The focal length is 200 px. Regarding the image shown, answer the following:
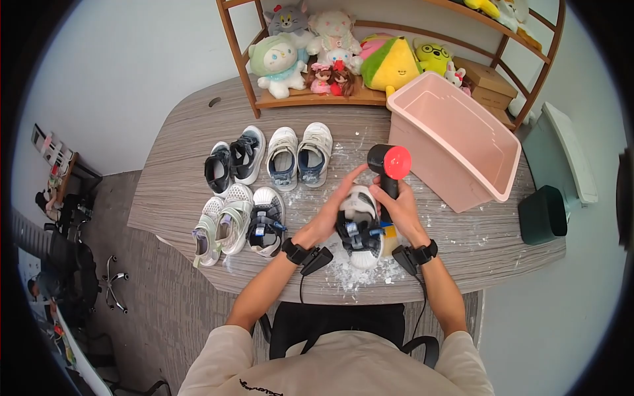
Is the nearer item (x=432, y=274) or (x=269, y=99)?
(x=432, y=274)

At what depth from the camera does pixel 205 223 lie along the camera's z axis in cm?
42.1

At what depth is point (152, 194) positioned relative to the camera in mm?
543

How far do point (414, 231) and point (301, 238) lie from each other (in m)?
0.210

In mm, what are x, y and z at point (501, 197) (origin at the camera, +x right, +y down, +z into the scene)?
(332, -2, 267)

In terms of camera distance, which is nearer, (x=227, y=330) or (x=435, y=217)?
(x=227, y=330)

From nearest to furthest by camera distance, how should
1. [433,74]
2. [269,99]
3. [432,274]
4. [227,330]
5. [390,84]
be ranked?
[227,330]
[432,274]
[433,74]
[390,84]
[269,99]

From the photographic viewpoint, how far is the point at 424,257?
352 mm

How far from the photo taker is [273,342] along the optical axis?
0.555m

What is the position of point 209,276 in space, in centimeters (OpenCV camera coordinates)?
(-28.9, 19.6, 43.3)

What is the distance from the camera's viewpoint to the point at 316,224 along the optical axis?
33.3 centimetres

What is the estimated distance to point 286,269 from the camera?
36.3 centimetres

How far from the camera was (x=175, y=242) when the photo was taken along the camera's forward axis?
47.7 cm

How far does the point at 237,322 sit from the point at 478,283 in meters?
0.569

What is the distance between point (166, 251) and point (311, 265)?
4.929ft

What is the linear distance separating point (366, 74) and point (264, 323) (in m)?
0.855

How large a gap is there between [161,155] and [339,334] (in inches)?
34.57

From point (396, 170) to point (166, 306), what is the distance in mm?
1750

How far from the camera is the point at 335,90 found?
540mm

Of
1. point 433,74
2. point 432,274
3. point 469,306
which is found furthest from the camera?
point 469,306

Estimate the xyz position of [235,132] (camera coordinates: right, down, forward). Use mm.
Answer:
(-287, -217, 597)

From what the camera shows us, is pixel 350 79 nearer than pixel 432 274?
No

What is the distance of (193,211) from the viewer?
49.2 cm
